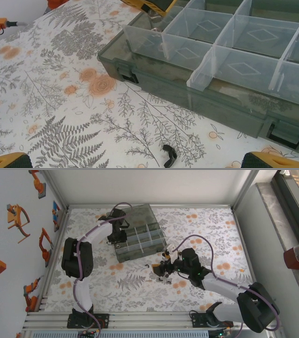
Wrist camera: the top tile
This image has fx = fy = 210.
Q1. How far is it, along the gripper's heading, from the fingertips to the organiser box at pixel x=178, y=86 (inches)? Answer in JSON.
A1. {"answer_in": 5.6}

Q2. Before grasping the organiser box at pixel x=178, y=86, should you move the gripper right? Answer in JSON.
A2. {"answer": true}

